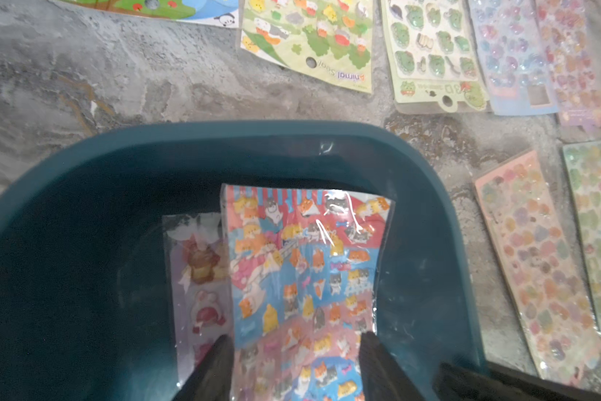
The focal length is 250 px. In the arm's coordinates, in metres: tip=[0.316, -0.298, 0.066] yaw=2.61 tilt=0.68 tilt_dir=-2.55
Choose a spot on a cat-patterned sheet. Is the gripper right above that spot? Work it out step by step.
Cat-patterned sheet: pixel (304, 238)
Spot straight below the gripper: (268, 310)
Gap right in the picture ≈ 0.011 m
Gap up in the picture ≈ 0.038 m
Picture right, in the arm's axes = (cos(yaw), sin(yaw)) = (cos(2.61), sin(2.61)) = (-0.862, 0.507)
Picture up, in the arm's axes = (-sin(yaw), cos(yaw)) = (-0.507, -0.862)
Move = gap right × picture right + gap up × picture up = 0.011 × (-0.862, 0.507) + 0.038 × (-0.507, -0.862) = (-0.029, -0.027) m
Target = tip + move = (0.316, -0.298) + (-0.029, -0.027) = (0.287, -0.325) m
Length of the move = √((-0.029)² + (-0.027)²) = 0.040 m
Lined up (within 0.02 m)? 0.040 ≥ 0.02, so no
